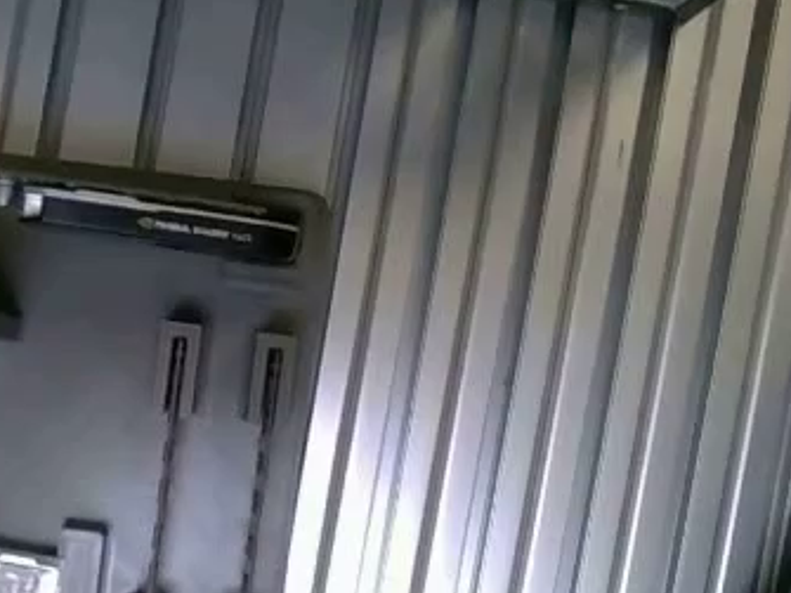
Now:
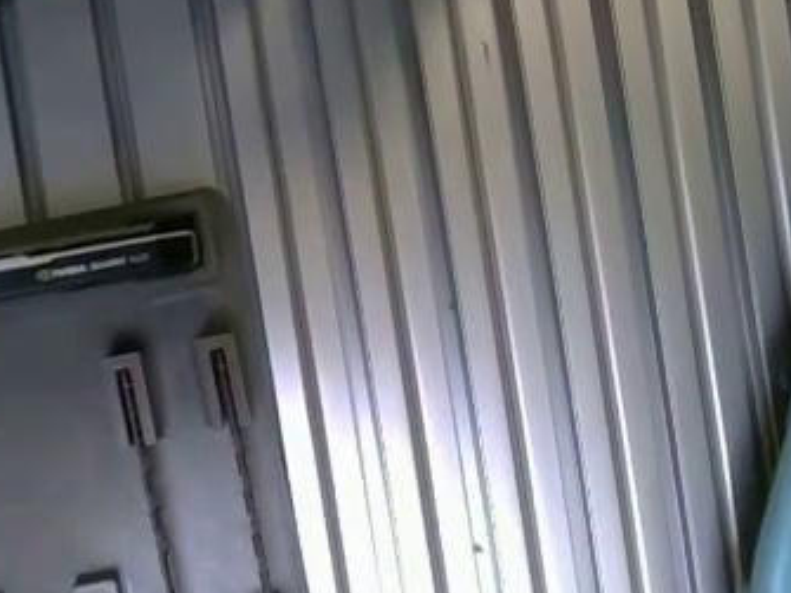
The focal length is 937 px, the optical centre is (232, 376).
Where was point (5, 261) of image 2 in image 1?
[114, 196]
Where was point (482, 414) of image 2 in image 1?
[500, 493]
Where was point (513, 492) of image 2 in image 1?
[505, 578]
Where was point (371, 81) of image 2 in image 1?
[503, 144]
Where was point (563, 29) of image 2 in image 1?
[699, 157]
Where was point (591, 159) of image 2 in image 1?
[684, 288]
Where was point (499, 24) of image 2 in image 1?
[641, 132]
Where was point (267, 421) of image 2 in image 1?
[297, 432]
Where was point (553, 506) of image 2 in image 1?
out of view
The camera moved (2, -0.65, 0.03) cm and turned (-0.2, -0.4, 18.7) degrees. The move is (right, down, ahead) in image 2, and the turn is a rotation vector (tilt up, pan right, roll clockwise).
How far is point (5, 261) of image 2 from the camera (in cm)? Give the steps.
Same point in image 1: (114, 196)
Lens distortion: small
Without the rotation = (114, 196) rotated by (0.2, 0.4, -18.7) degrees = (68, 239)
Disparity in x = 68 - 5 = 63 px
Pixels from centre = 68 - 232 = -164 px
Depth = (focal length · move right - pixels from centre · move ahead) / disparity = (937 · 2 - (-164) · 0.03) / 63 = (1874 - (-4.92)) / 63 = 1878.92 / 63 = 29.8 cm
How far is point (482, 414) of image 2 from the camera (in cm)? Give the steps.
Same point in image 1: (500, 493)
Lens distortion: small
Without the rotation = (500, 493) rotated by (0.2, 0.4, -18.7) degrees = (530, 397)
Disparity in x = 530 - 482 = 48 px
Pixels from centre = 530 - 232 = 298 px
Depth = (focal length · move right - pixels from centre · move ahead) / disparity = (937 · 2 - 298 · 0.03) / 48 = (1874 - 8.94) / 48 = 1865.06 / 48 = 38.9 cm
